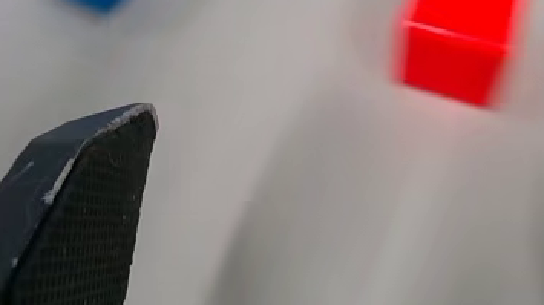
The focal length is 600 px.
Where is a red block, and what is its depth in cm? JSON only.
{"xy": [463, 28], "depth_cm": 15.5}
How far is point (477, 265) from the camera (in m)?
0.14
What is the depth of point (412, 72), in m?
0.17
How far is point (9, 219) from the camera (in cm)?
6.2
